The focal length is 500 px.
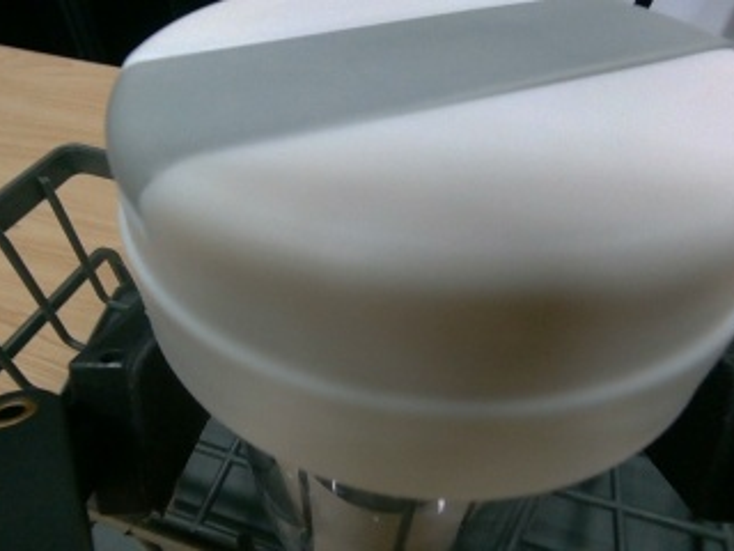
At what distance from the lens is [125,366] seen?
6.5 centimetres

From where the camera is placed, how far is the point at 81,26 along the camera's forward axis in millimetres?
1180

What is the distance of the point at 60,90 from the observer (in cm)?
38.8

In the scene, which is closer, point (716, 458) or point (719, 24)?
point (716, 458)

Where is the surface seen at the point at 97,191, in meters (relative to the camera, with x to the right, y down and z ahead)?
(-0.163, -0.051, 0.297)

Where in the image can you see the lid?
(443, 230)

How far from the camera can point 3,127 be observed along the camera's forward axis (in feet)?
1.14

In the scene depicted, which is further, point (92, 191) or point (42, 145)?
point (42, 145)

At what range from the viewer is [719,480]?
0.234 feet

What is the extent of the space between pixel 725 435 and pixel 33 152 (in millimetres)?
388

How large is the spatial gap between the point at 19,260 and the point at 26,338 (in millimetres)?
28

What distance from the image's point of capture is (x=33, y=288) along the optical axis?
146 millimetres

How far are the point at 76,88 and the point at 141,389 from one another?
1.363ft

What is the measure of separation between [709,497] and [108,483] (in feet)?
0.28

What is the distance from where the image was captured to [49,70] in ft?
1.35

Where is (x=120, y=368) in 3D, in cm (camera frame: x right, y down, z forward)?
(-3.3, 1.2, 6.5)

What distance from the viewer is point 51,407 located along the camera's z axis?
6.2 centimetres

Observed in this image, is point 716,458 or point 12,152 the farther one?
point 12,152
